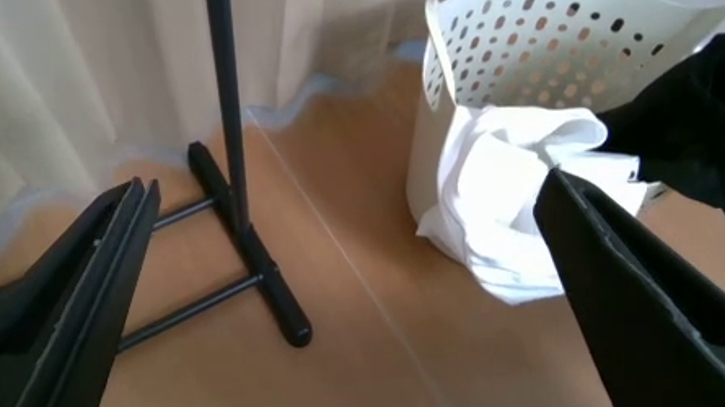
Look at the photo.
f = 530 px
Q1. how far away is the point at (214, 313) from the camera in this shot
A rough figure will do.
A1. The depth is 32 inches.

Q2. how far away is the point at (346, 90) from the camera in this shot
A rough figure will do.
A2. The depth is 43 inches.

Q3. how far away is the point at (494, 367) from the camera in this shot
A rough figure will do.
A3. The depth is 33 inches.

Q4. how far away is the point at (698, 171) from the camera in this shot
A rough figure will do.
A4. The depth is 24 inches.

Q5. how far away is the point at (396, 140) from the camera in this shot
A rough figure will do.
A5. The depth is 41 inches.

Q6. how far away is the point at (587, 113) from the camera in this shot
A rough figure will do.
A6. The depth is 25 inches.

